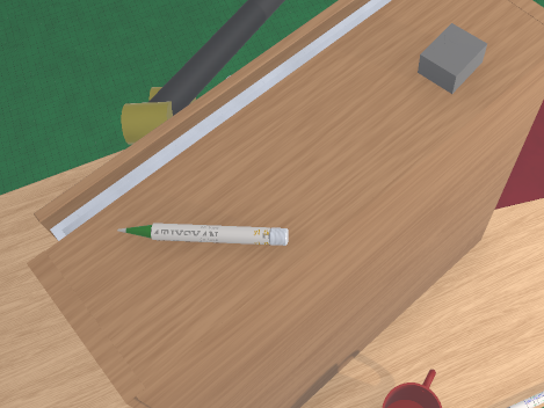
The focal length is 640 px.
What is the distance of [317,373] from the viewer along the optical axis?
869mm

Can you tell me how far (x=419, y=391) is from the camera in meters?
0.864

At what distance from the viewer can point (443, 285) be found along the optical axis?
1012 millimetres

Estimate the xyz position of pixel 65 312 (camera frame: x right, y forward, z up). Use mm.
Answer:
(-164, 526, -87)

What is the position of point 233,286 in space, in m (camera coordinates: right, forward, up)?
(-0.030, 0.519, -0.067)

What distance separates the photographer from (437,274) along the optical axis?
97.9cm

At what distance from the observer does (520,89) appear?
0.604 m

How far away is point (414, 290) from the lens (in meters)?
0.939

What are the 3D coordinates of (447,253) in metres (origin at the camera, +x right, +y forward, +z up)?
(0.256, 0.915, -0.072)

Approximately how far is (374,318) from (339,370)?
0.440ft

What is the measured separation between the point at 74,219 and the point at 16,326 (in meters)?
0.541

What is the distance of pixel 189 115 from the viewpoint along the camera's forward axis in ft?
2.053

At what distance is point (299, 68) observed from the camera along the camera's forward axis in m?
0.613

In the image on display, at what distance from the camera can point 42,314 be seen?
3.506ft
